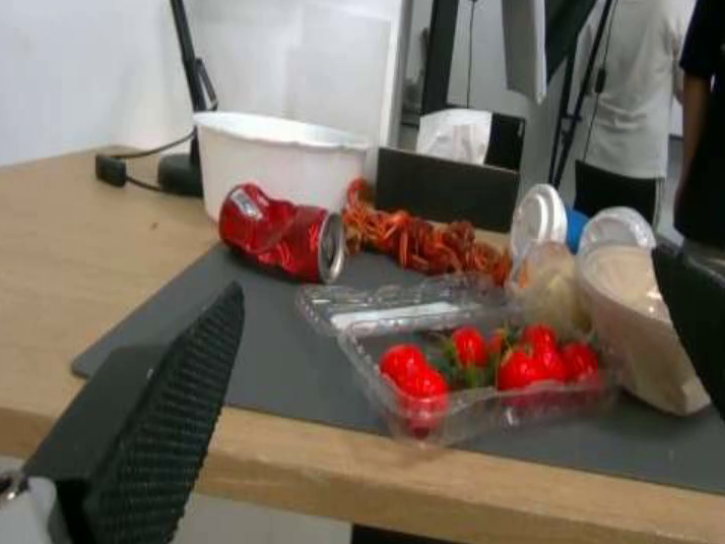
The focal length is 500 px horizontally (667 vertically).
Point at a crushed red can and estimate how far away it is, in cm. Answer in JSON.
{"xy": [297, 239], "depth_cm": 45.4}
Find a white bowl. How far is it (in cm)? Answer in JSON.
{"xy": [303, 163], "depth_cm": 53.6}
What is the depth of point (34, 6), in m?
0.839
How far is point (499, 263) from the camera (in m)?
0.517
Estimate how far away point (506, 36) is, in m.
1.579
